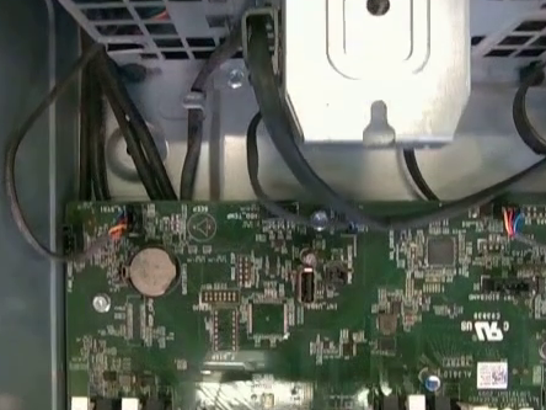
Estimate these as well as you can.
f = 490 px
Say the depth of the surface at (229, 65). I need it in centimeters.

Approximately 22 cm

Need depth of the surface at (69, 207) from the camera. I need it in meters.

Approximately 0.21 m

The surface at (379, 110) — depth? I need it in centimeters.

Approximately 13 cm

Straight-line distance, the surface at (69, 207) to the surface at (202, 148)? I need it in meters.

Approximately 0.06 m

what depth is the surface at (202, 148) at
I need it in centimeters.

Approximately 23 cm

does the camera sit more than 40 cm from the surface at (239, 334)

No

